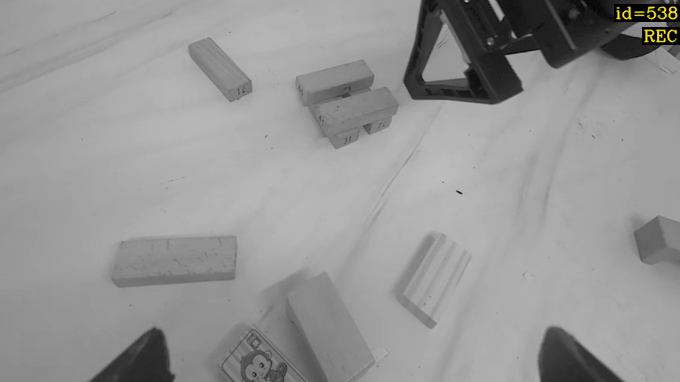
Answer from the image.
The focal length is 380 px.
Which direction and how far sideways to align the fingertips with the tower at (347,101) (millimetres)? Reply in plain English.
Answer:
3 mm left, roughly.
